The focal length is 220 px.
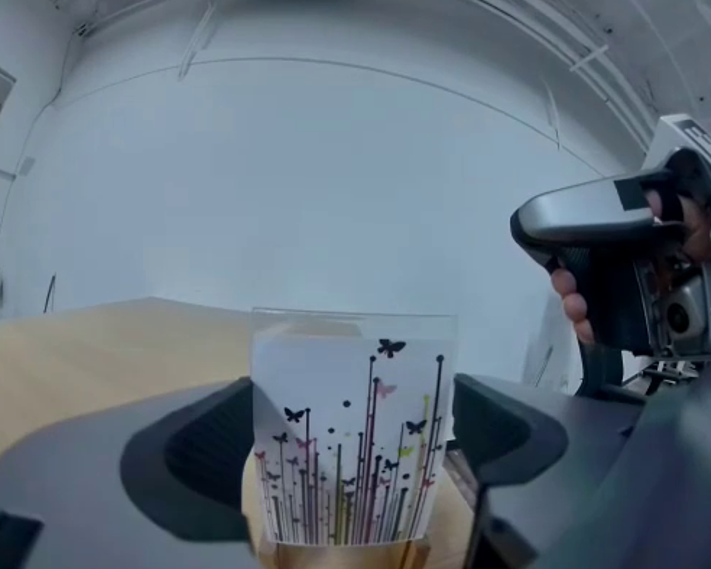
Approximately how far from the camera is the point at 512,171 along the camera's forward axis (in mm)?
1015

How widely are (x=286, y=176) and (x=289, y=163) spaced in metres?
0.063

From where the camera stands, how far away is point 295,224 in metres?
0.883

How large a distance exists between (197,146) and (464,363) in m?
1.722

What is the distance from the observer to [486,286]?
1.038 meters

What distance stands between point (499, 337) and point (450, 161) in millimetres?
980

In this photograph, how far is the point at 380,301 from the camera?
37.93 inches

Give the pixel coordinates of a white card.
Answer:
[347, 438]

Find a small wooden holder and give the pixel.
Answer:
(338,562)

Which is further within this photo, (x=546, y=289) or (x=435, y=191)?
(x=546, y=289)

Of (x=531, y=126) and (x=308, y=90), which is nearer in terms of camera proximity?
(x=308, y=90)

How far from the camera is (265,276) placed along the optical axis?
0.885m

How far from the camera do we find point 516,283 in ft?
3.506

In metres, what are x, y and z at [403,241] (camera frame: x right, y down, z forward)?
(0.218, -0.191, 0.955)

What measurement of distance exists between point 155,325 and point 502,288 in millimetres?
1486

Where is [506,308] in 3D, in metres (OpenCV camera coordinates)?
(0.832, 0.140, 1.071)

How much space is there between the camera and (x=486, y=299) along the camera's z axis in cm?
104.5

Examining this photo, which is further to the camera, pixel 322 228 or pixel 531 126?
pixel 531 126

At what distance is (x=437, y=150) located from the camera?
0.942 meters
